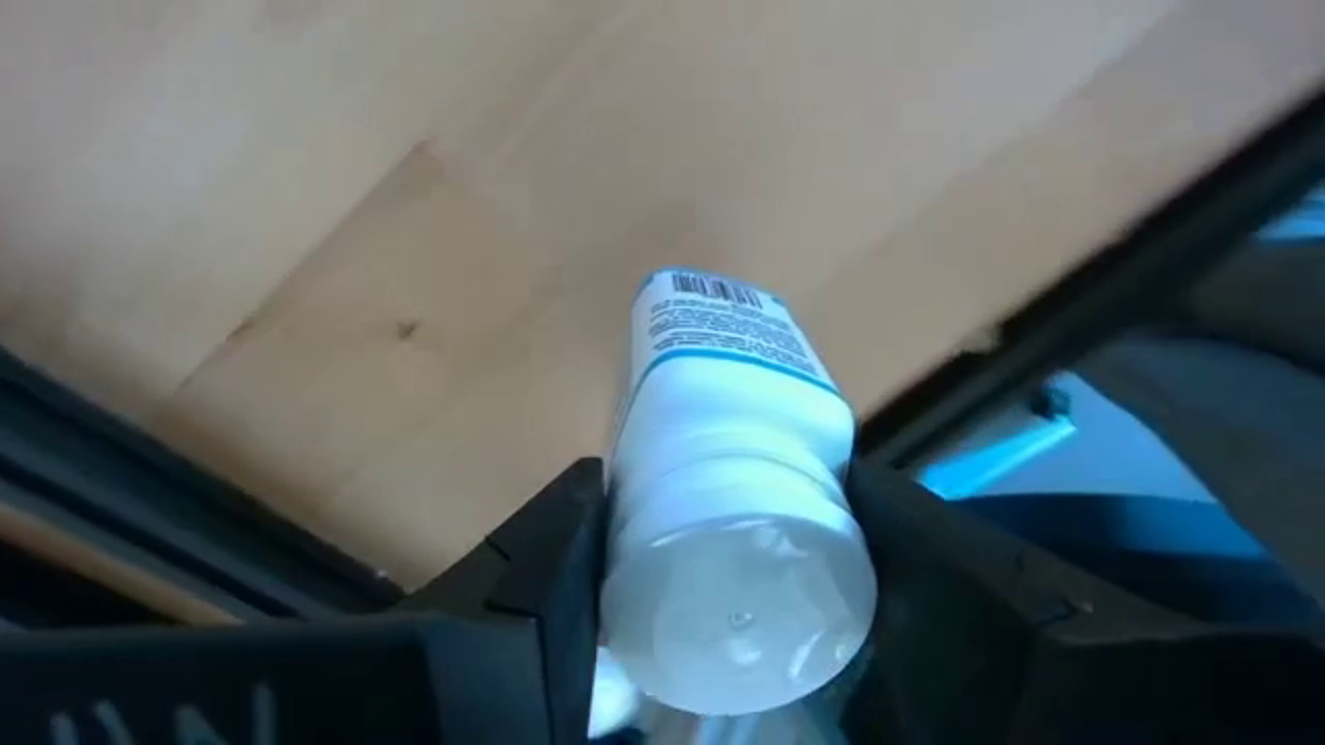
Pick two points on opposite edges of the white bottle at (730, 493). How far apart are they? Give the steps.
Real span ≈ 3.3 cm
Edge pixels: (611, 485), (845, 502)
Span in the image = √((845 - 611)² + (502 - 485)²) = 235 px
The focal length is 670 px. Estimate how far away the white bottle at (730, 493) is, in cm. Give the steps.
Depth = focal length × real span / span in the image = 670 × 3.3 / 235 = 9.4 cm
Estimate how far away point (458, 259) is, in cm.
16.6
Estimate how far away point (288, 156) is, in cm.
14.8
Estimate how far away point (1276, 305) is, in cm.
60.3
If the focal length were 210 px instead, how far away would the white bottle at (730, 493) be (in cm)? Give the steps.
Depth = focal length × real span / span in the image = 210 × 3.3 / 235 = 2.9 cm
